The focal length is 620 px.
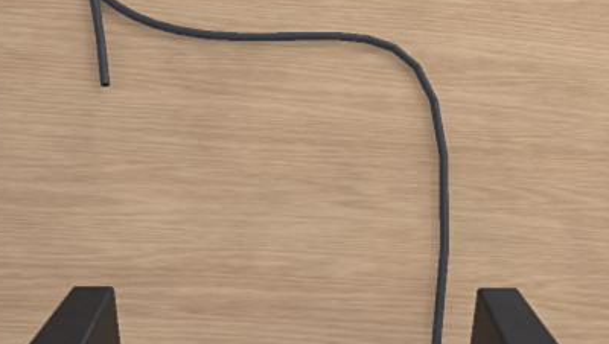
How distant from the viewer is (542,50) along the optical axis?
1.276ft

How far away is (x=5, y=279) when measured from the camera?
0.31m

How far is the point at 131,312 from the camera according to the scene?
317mm

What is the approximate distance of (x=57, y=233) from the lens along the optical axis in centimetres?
32.2

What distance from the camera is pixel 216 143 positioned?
1.134ft

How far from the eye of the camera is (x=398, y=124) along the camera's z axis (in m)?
0.36

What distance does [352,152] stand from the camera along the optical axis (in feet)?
1.16

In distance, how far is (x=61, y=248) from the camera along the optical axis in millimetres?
320
